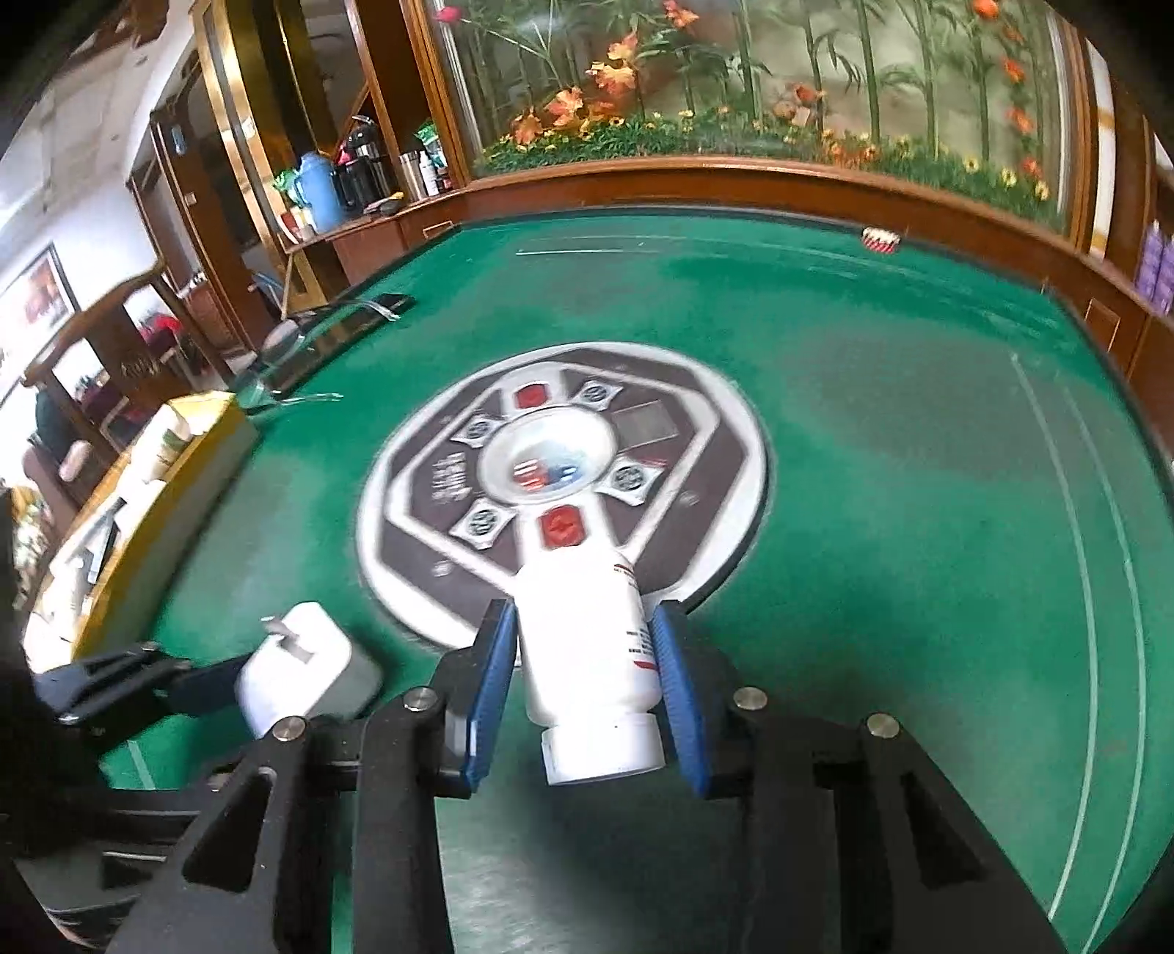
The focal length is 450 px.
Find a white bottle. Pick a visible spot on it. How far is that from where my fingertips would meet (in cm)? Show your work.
Where the fingertips would meet: at (589, 618), depth ≈ 12.9 cm
White bottle: at (588, 664), depth ≈ 10.2 cm
Forward = object depth - fingertip depth = 10.2 - 12.9 = -2.7 cm
Right of the fingertips ≈ 0.0 cm
Down from the fingertips ≈ 0.4 cm
Straight-line distance = sqrt(forward^2 + right^2 + down^2) = sqrt((-2.7)^2 + 0.0^2 + 0.4^2) = 2.7 cm
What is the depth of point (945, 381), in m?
0.193
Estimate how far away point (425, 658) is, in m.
0.148
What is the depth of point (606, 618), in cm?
10.9
